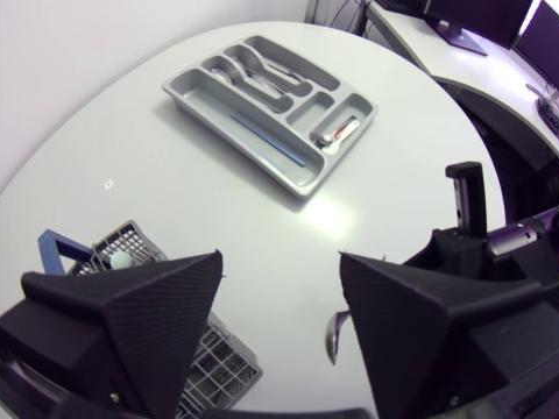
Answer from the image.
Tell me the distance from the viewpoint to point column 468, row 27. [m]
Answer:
0.732
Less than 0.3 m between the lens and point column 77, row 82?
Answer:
No
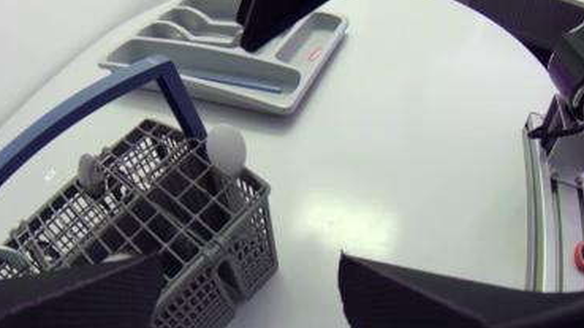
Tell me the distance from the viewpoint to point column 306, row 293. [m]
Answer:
0.314
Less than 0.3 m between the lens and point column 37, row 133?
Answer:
Yes
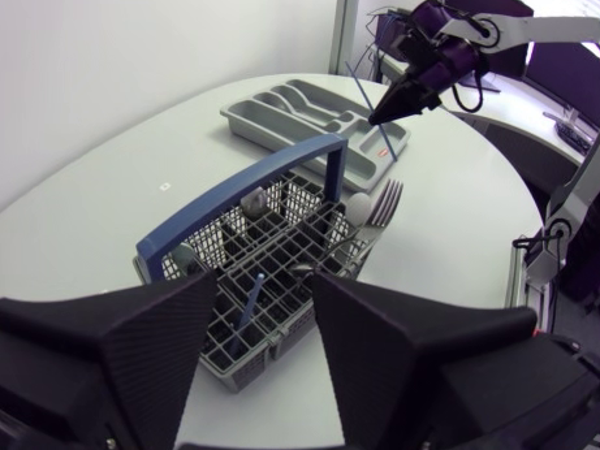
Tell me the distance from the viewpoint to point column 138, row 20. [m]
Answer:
0.488
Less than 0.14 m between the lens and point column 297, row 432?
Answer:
No
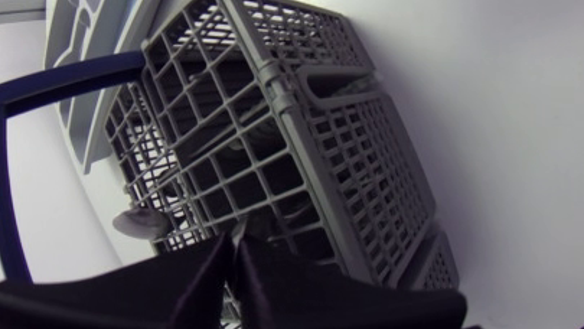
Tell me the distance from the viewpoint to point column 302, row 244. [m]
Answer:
0.130
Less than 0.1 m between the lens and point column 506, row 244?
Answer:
No
